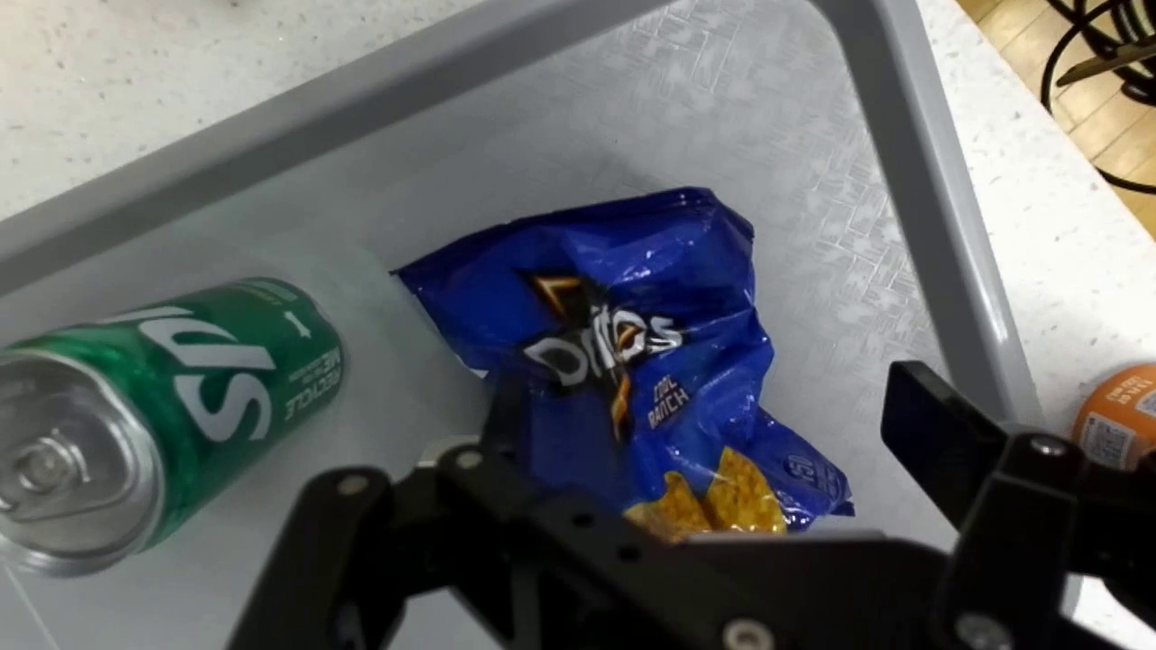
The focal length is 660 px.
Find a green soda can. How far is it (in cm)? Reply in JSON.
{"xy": [158, 394], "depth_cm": 15.1}
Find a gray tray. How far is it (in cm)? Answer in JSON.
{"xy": [419, 147], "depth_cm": 23.6}
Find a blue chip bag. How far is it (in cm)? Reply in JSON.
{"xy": [588, 301], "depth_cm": 19.5}
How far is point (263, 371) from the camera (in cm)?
18.9
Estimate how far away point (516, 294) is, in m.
0.20
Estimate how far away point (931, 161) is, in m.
0.23
